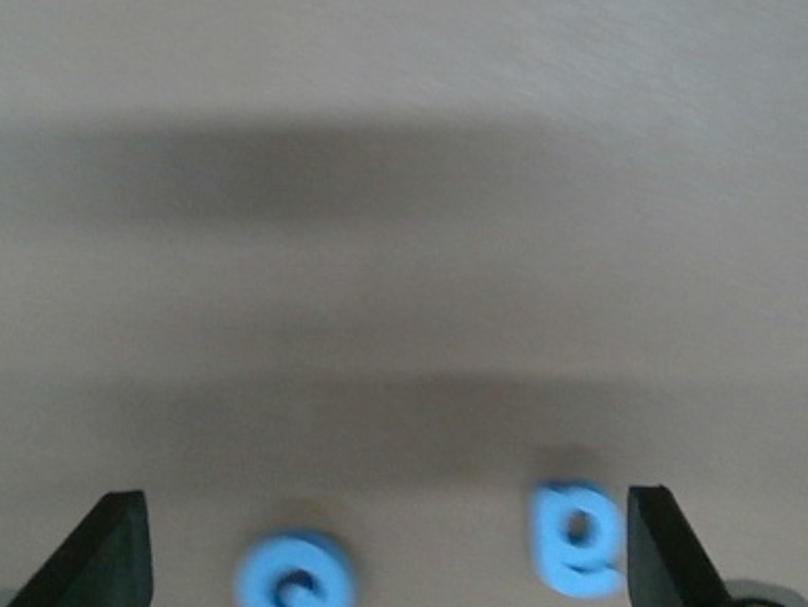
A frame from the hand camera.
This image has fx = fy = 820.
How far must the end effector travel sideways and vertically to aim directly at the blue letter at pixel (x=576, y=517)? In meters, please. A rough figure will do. Right: 0.05 meters; down: 0.04 meters.
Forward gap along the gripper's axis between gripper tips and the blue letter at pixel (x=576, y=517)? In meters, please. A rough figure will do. About 0.07 meters.
